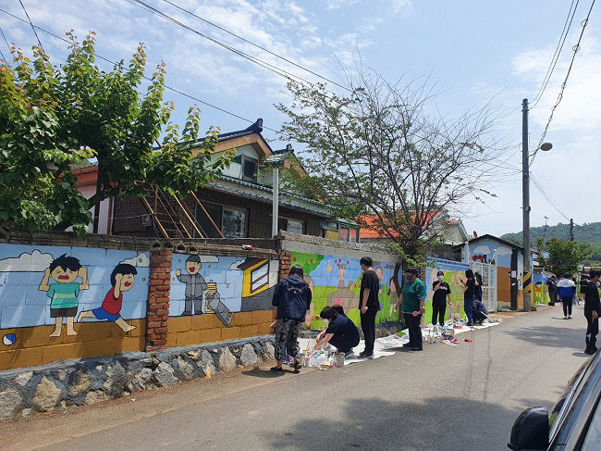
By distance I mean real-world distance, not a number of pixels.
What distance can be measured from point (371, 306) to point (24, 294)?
5.77m

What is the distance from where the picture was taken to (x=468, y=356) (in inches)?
336

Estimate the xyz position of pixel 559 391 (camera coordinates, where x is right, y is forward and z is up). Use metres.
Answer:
(3.62, 6.11, -2.31)

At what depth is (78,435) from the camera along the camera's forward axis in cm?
429

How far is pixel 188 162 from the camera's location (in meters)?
6.26

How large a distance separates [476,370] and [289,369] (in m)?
3.09

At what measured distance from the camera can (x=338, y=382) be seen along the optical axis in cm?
635

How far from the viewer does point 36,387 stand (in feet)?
15.5

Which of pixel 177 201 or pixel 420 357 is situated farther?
pixel 177 201

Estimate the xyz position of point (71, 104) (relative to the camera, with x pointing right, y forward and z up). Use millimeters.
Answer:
(-2951, 5637, 1562)

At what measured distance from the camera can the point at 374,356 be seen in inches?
330

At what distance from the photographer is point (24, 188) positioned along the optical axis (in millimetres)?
4883

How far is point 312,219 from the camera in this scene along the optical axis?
709 inches

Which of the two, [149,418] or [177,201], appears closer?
[149,418]

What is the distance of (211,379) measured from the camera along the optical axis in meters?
6.52

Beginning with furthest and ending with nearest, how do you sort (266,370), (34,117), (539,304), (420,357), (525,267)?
(539,304) → (525,267) → (420,357) → (266,370) → (34,117)

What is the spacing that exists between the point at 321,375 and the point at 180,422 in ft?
8.87

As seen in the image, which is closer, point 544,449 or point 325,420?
point 544,449

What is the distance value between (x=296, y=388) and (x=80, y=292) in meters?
3.07

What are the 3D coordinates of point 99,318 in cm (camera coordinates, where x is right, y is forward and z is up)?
(-253, 550, -116)

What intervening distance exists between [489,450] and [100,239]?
4.88m

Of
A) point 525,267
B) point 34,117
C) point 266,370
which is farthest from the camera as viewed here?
point 525,267

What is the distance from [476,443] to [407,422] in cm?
74
